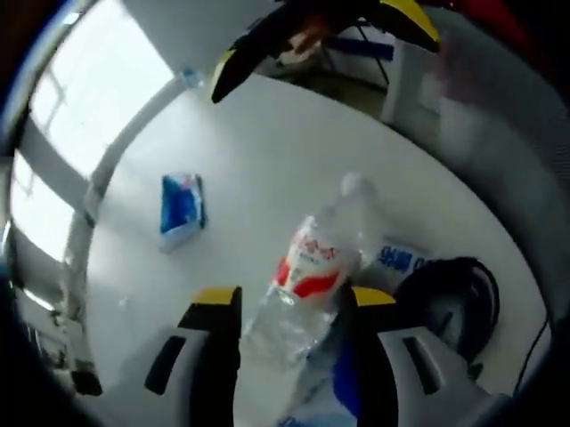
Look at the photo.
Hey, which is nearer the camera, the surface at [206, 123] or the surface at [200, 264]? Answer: For the surface at [206, 123] versus the surface at [200, 264], closer to the camera is the surface at [200, 264].
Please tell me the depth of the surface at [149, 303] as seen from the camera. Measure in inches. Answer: From where the picture was taken, the surface at [149, 303] is about 8.7 inches away.
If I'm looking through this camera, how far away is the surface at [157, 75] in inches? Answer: The distance from the camera to the surface at [157, 75] is 47.3 inches.
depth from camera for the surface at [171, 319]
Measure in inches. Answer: The camera depth at the surface at [171, 319] is 7.6 inches.
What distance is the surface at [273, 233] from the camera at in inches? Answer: The estimated depth of the surface at [273, 233] from the camera is 8.2 inches.
